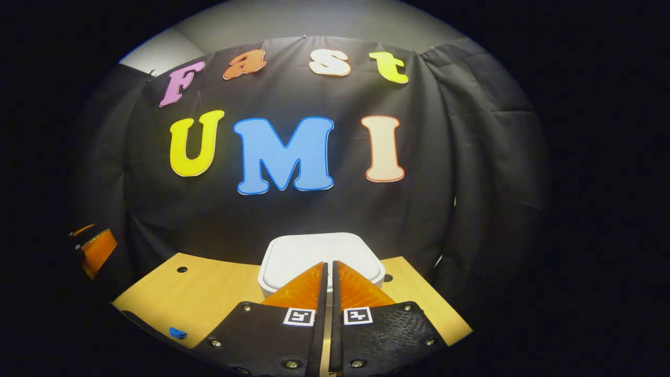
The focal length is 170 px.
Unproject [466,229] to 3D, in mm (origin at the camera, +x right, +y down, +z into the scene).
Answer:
(605, 187, 545)

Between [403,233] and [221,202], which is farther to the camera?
[403,233]

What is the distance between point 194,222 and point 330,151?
65.0cm

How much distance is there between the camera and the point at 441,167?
623 mm

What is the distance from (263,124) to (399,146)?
1.707ft

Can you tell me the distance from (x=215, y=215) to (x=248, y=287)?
330 millimetres

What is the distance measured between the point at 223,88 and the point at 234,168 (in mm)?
424

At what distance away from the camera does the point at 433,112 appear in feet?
1.901

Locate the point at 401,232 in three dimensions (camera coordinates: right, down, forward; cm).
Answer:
(30.5, 19.3, 65.6)

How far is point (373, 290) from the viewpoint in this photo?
3.54 inches

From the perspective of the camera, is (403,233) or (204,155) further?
(403,233)

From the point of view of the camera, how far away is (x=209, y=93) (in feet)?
1.481

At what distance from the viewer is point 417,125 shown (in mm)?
596

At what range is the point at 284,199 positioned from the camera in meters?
0.568

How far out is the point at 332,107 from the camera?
548mm

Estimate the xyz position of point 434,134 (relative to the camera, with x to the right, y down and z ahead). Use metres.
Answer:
(0.457, -0.289, 0.597)

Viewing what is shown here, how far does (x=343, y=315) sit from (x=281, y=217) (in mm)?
547

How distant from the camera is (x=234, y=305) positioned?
1.087 feet

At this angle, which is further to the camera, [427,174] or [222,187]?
[427,174]

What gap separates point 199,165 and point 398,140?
0.795 metres

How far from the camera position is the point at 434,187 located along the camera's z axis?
2.092 ft
